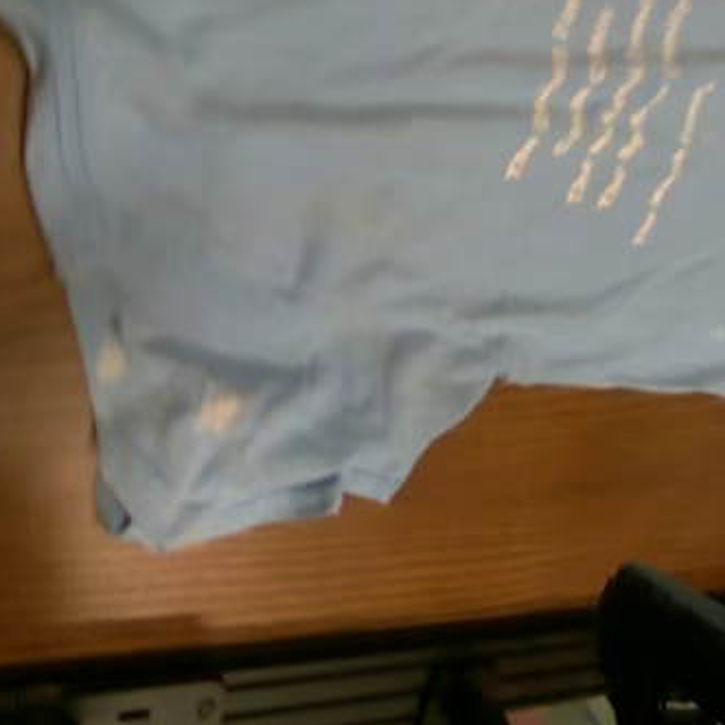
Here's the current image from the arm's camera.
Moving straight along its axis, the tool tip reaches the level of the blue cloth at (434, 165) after 247mm.
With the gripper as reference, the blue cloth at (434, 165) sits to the right.
